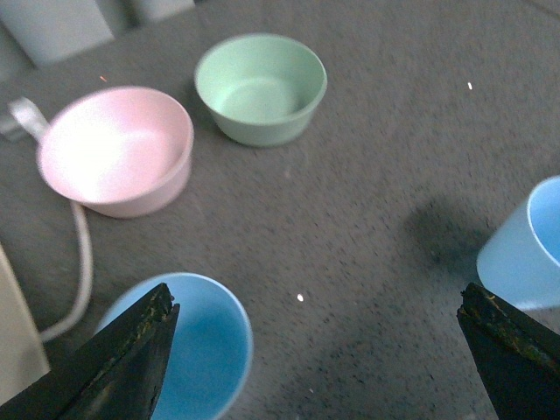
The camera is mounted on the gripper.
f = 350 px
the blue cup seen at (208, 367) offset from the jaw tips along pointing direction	0.075 metres
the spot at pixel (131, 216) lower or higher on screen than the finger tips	higher
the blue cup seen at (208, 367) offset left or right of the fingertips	0.059 metres left
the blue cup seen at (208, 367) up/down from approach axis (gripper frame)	0.142 metres down
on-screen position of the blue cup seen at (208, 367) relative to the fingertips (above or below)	below
